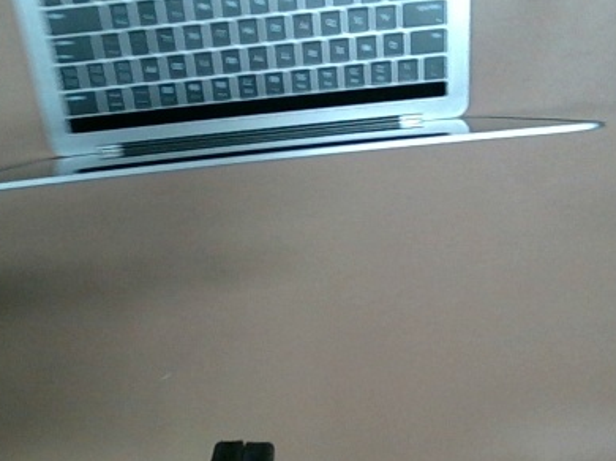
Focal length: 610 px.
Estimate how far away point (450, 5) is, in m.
0.414
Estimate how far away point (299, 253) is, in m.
0.488
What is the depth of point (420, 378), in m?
0.537
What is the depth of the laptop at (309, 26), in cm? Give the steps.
Real span ≈ 30.5 cm
Edge pixels: (21, 26), (468, 26)
Span in the image = 468 − 21 = 447 px
Depth = focal length × real span / span in the image = 610 × 30.5 / 447 = 41.6 cm
